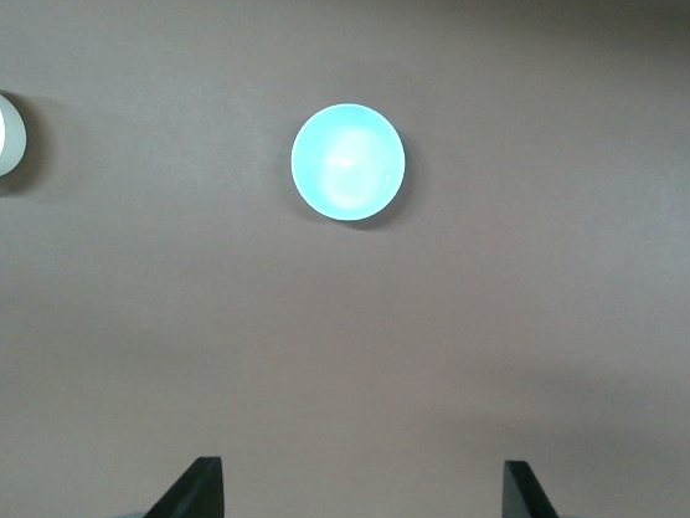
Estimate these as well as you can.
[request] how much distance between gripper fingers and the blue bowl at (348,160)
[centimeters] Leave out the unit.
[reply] 42.6
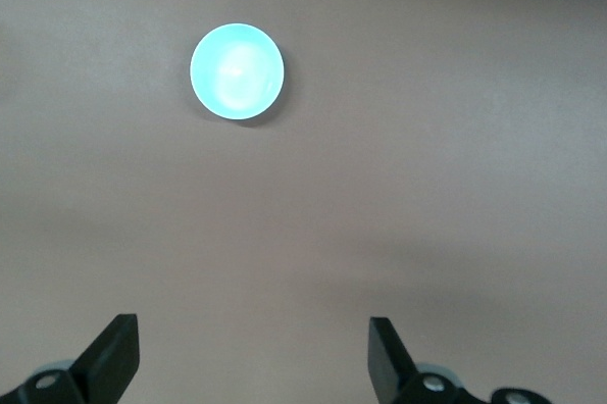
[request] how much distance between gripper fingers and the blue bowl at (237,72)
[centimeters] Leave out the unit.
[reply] 42.5
